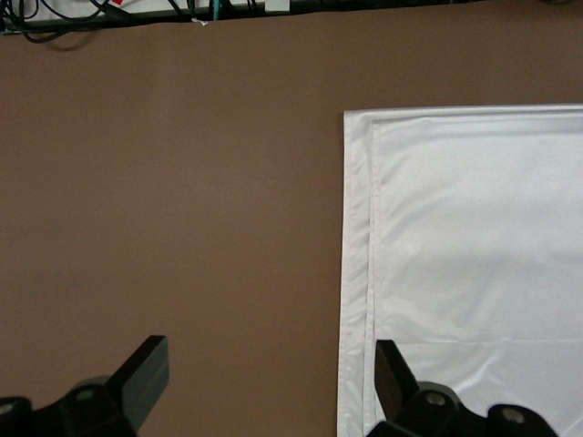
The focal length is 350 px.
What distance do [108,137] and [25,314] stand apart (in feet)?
1.135

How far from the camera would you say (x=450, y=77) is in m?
0.534

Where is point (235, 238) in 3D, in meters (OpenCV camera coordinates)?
(-0.096, 0.027, 0.578)

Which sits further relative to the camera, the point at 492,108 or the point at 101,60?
the point at 101,60

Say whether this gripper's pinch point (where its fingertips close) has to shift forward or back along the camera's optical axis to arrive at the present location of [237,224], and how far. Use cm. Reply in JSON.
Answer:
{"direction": "forward", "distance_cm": 41.2}

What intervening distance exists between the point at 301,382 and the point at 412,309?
217mm

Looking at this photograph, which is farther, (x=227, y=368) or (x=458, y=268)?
(x=227, y=368)

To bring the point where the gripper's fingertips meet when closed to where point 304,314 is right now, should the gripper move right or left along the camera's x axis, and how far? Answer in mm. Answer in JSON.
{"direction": "right", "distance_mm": 27}

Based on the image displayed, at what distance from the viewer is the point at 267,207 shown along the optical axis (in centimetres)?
57.0

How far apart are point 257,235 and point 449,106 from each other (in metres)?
0.359

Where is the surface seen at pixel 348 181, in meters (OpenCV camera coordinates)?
(0.085, -0.064, 0.554)

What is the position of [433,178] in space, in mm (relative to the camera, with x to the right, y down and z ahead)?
(213, -67, 541)

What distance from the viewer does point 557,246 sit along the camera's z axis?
0.532m

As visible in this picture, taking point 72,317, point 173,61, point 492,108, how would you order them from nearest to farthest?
point 492,108, point 173,61, point 72,317

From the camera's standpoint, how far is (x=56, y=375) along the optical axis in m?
0.615

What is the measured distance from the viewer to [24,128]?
599 millimetres

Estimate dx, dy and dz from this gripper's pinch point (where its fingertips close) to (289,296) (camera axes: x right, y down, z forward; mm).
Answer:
(2, 58, 411)

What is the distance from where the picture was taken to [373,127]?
0.542 metres

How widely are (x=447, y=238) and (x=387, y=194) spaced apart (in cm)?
11.5

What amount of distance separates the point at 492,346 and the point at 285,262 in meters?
0.351

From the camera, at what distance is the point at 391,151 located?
544 millimetres

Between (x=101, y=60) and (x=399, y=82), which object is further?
(x=101, y=60)

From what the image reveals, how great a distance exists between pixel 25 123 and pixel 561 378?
0.967m

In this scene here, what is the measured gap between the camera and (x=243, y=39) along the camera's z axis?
1.836 feet

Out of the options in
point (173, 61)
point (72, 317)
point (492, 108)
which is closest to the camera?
point (492, 108)

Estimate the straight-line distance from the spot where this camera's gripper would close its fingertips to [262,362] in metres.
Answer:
0.456

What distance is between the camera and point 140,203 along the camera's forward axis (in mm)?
589
